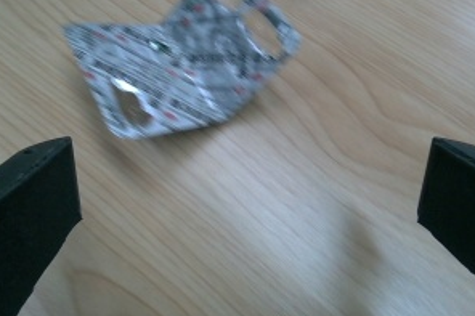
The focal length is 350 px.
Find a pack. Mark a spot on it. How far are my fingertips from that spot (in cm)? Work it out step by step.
Where the fingertips would meet: at (243, 154), depth ≈ 11.2 cm
Pack: at (186, 63), depth ≈ 14.6 cm
Ahead = object depth − fingertip depth = 14.6 − 11.2 = 3.4 cm
Right of the fingertips ≈ -2.1 cm
Down from the fingertips ≈ -3.6 cm
Total distance = √(ahead² + right² + down²) = √(3.4² + (-2.1)² + (-3.6)²) = 5.4 cm
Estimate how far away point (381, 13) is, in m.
0.162
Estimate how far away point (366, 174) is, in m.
0.127
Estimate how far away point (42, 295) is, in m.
0.112
